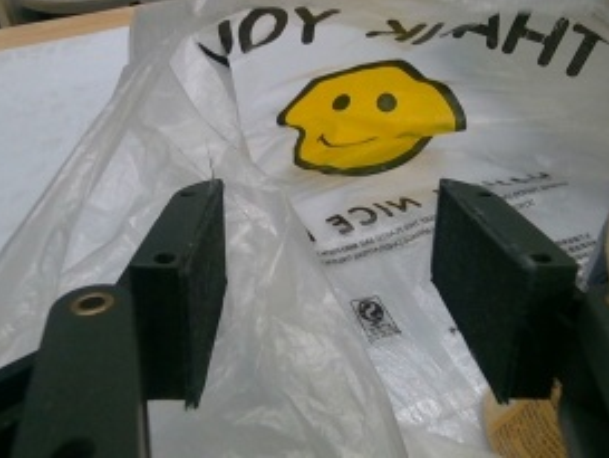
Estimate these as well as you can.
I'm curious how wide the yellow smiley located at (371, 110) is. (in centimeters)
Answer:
6.4 cm
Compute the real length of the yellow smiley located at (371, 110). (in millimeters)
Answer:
95 mm
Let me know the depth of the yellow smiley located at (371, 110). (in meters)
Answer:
0.282 m
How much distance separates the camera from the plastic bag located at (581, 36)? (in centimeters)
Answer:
23.6 cm
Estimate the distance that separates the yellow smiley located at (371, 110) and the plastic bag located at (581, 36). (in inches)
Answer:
4.3 in
